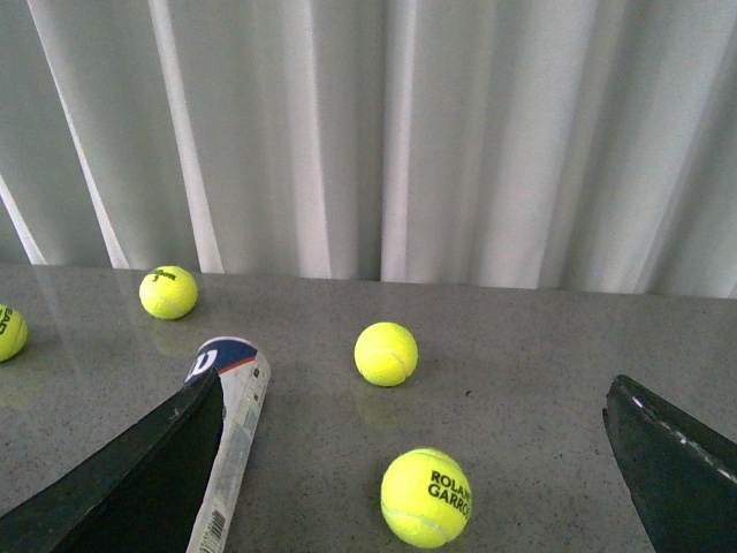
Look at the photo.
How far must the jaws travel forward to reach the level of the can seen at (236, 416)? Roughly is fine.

20 cm from the fingertips.

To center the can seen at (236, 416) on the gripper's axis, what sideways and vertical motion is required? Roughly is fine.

Move 12 cm to the left and 22 cm down.

